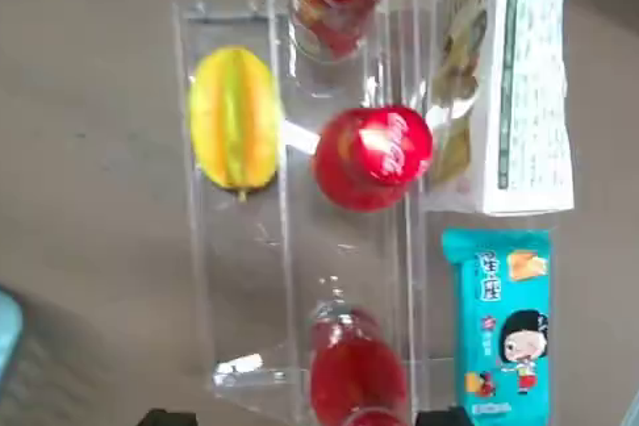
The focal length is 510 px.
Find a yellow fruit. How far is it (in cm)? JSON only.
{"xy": [234, 104], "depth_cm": 35.8}
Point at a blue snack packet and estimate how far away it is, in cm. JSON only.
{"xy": [502, 267], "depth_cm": 26.1}
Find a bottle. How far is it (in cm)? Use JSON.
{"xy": [359, 389], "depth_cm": 22.9}
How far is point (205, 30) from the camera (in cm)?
41.1
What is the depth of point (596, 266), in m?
0.464
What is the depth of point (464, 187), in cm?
21.3
